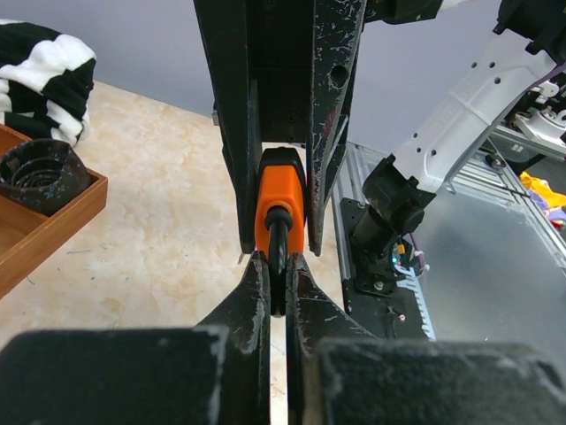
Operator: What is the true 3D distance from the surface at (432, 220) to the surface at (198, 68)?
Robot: 21.2 inches
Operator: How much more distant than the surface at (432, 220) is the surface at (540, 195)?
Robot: 69.5 inches
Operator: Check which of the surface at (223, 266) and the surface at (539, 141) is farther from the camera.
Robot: the surface at (539, 141)
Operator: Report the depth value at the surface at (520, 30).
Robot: 16.0 inches
